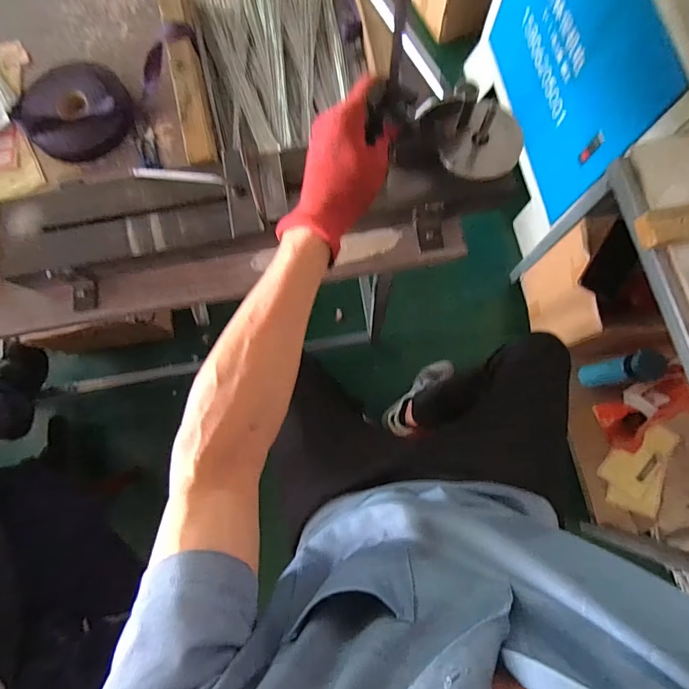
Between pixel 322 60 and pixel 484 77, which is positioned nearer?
pixel 322 60

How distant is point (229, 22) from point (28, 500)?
45.46 inches

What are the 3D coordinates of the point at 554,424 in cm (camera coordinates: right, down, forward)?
(34.9, 13.4, 66.8)

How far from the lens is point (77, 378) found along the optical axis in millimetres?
1186

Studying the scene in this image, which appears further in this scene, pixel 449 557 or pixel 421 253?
pixel 421 253

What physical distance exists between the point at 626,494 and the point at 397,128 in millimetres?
999

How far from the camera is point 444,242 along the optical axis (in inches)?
19.72

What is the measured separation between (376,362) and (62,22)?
816 mm

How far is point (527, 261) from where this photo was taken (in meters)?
1.029

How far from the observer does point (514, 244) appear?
1.163 metres

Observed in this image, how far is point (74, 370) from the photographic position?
1.183 metres

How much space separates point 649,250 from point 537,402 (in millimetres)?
291

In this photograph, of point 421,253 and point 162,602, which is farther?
point 421,253

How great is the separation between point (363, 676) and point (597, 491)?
962mm

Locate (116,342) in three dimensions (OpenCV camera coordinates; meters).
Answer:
(-0.701, -0.006, 1.255)

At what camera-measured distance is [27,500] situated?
3.373 ft

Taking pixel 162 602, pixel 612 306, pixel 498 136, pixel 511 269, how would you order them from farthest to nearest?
pixel 511 269
pixel 612 306
pixel 498 136
pixel 162 602

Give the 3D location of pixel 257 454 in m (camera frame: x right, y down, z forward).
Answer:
(-0.071, 0.091, 0.334)

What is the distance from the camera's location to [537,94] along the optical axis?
96.8 centimetres

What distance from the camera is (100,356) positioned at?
1.253 meters

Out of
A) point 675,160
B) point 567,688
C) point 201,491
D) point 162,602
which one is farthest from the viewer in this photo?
point 675,160

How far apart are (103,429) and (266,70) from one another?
1.176 m

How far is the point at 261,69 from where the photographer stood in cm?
51.5
